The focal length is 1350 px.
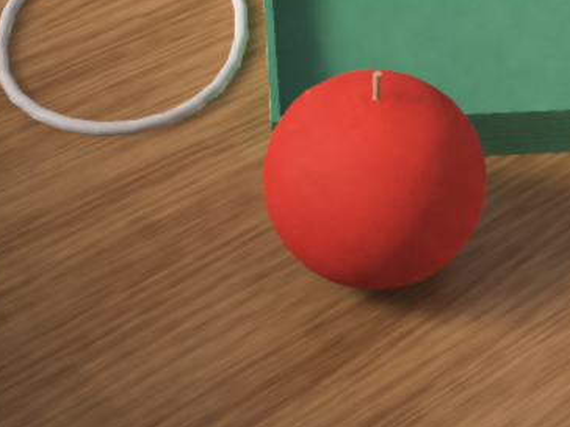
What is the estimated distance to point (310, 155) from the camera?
1.412ft

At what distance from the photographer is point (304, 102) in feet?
1.46

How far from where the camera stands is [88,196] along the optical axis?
50.8 centimetres

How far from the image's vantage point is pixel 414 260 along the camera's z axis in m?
0.43

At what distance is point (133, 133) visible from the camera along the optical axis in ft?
1.75

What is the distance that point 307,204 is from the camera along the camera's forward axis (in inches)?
16.96

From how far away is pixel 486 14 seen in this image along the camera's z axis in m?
0.58

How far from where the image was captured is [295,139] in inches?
17.20

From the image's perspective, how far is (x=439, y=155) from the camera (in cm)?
42.8
